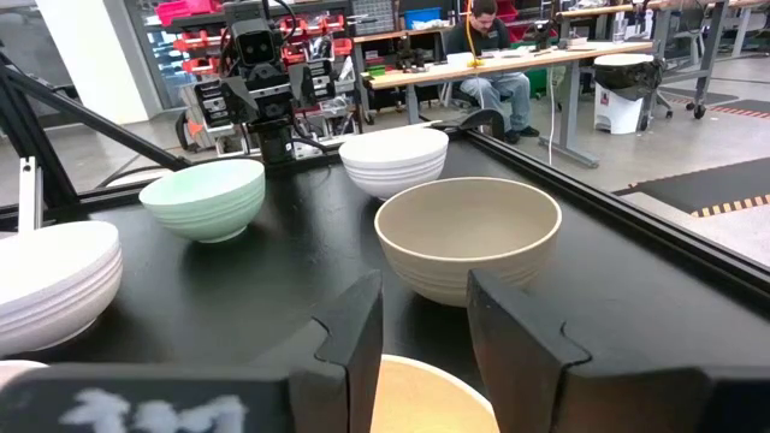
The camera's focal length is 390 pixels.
Query: After a 0.48 meters push forward along its pointing axis, is the end effector still shy of the beige bowl at x=461, y=224? Yes or no?
Result: no
Query: gripper axis vs the white bowl at x=380, y=175: inside 0.03 meters? Yes or no?
Result: no
Query: How far to the side of the end effector does the beige bowl at x=461, y=224 lie (metres)? A rough figure will do. Answer in a sentence.
Result: For the fingers to line up with the beige bowl at x=461, y=224, the hand should shift 0.06 meters right.
Query: After going 0.26 meters forward, am I still short of the white bowl at x=380, y=175? Yes or no?
Result: yes
